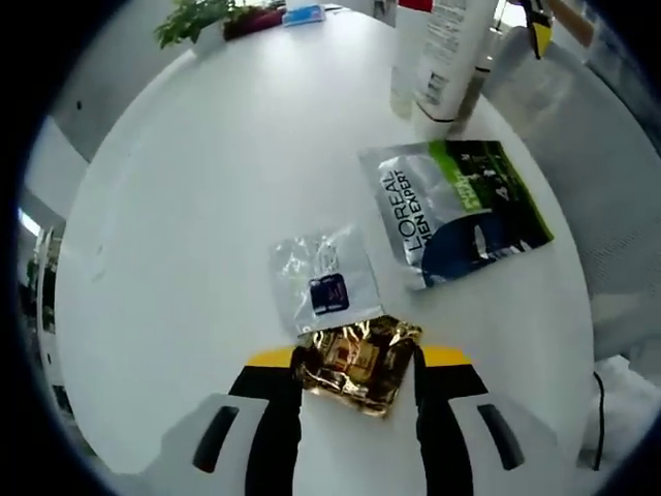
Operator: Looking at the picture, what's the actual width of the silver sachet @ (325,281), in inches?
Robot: 2.6 in
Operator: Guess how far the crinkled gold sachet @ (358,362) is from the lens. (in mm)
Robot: 120 mm
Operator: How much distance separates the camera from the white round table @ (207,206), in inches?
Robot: 6.3 in
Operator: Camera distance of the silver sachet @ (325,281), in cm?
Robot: 13.7 cm
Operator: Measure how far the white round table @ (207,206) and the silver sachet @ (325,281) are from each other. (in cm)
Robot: 12.7 cm
